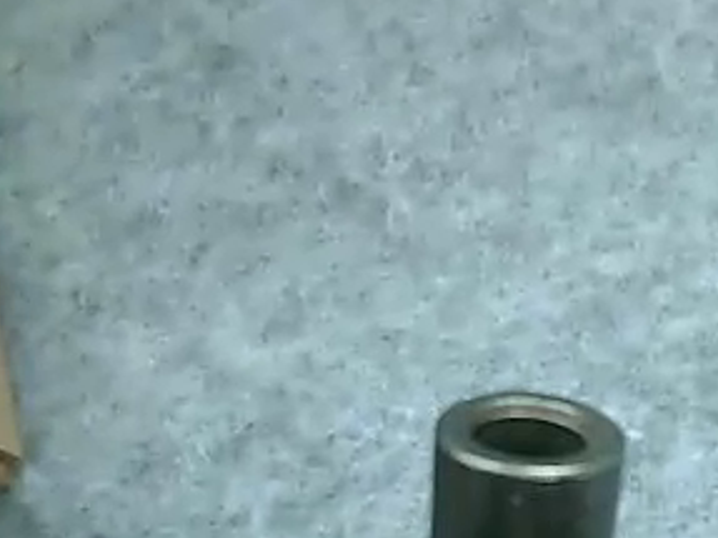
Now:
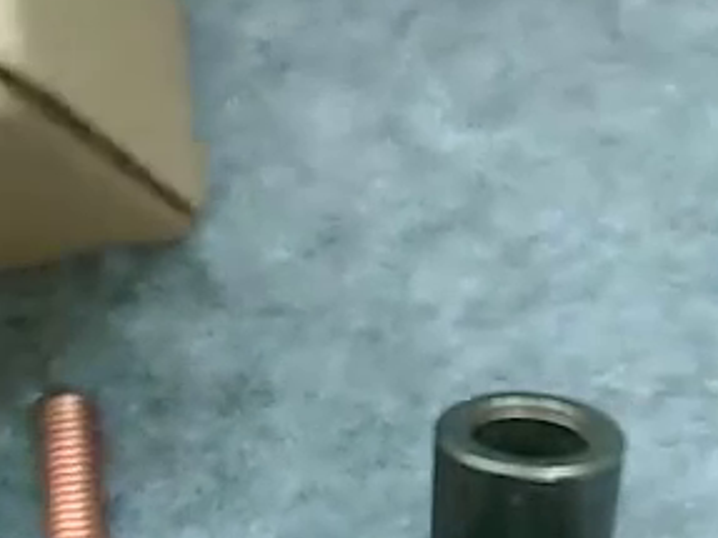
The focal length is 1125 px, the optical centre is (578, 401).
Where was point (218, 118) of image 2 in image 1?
[34, 367]
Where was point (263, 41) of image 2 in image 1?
[73, 290]
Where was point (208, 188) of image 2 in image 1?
[29, 435]
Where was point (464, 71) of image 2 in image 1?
[254, 291]
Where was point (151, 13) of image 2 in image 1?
out of view
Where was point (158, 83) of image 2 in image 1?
out of view
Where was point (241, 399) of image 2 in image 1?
out of view
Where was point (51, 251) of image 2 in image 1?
out of view
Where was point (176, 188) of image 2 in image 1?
out of view
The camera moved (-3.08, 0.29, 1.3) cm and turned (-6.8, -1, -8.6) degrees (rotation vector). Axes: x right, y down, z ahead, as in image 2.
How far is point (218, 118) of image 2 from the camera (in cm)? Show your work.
In image 1: (34, 367)
Lens distortion: small
Without the rotation = (34, 367) rotated by (6.8, 1, 8.6) degrees = (71, 153)
Shift in x = 71 - 218 = -147 px
Pixels from centre = 71 - 578 = -507 px
Depth = (focal length × move right - pixels from centre × move ahead) / shift = (1125 × (-3.08) - (-507) × 1.3) / (-147) = (-3465 - (-659.1)) / (-147) = -2805.9 / (-147) = 19.1 cm
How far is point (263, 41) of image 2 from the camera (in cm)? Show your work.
In image 1: (73, 290)
Lens distortion: small
Without the rotation = (73, 290) rotated by (6.8, 1, 8.6) degrees = (118, 80)
Shift in x = 118 - 263 = -145 px
Pixels from centre = 118 - 578 = -460 px
Depth = (focal length × move right - pixels from centre × move ahead) / shift = (1125 × (-3.08) - (-460) × 1.3) / (-145) = (-3465 - (-598)) / (-145) = -2867 / (-145) = 19.8 cm
